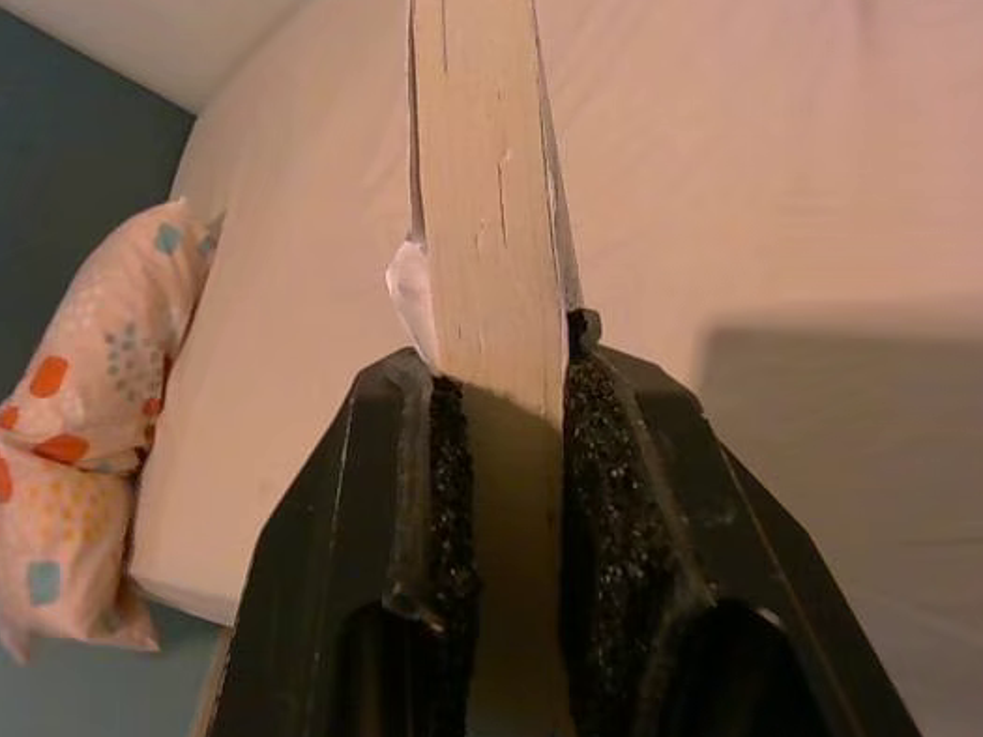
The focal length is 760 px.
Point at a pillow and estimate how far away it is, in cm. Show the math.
Position in the image: (72, 434)
Edge pixels: (58, 634), (116, 230)
Apparent span = √((116 - 58)² + (634 - 230)²) = 408 px
Physical span ≈ 51.8 cm
Depth = focal length · physical span / apparent span = 760 · 51.8 / 408 = 96.5 cm
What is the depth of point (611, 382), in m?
0.079
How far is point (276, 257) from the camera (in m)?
0.854
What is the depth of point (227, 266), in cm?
99.1
